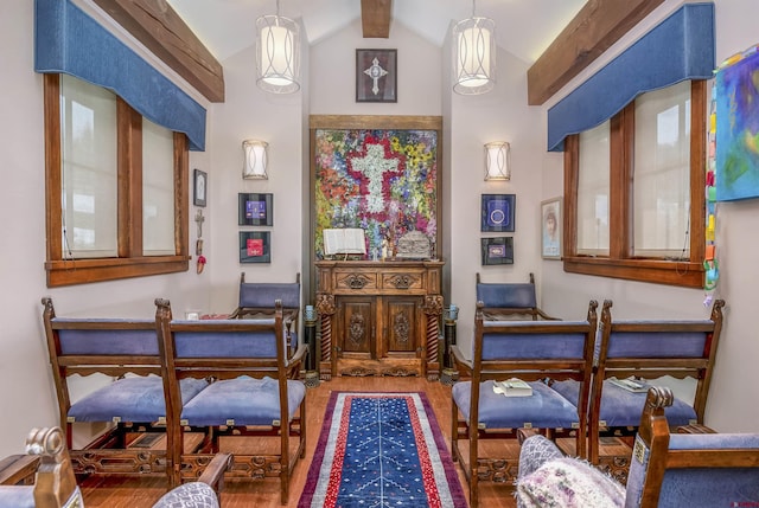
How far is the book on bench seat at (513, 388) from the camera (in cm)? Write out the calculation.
Edges: (493, 388), (532, 388)
Actual size ≈ 20.7 cm
Size in the image = 532 - 493 = 39 px
Focal length ≈ 420 px
Distance = focal length · actual size / size in the image = 420 · 20.7 / 39 = 222.9 cm
